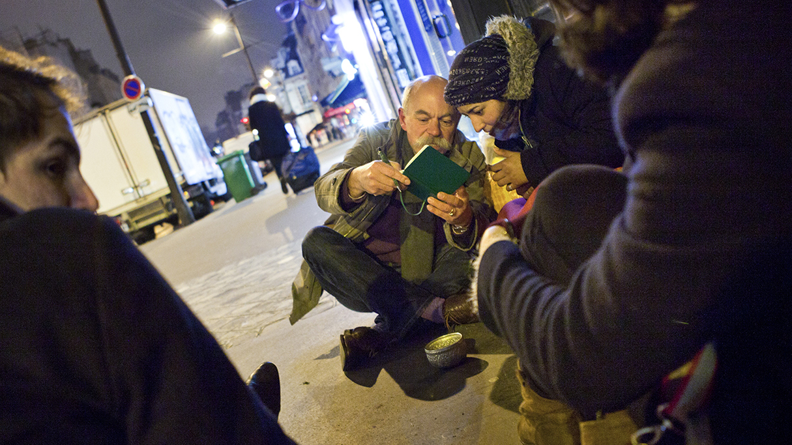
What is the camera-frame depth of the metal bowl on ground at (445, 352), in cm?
221.5
